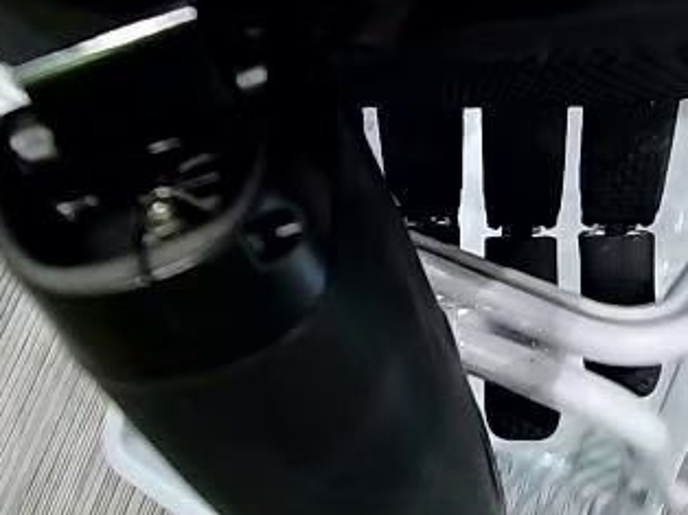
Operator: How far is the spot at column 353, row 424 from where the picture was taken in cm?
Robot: 6.5 cm
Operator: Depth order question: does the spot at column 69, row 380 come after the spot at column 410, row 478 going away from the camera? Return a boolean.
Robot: true
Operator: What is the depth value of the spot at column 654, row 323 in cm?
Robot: 10.4 cm
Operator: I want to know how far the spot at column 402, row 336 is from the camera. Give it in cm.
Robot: 6.5 cm
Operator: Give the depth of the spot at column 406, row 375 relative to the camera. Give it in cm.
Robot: 6.6 cm
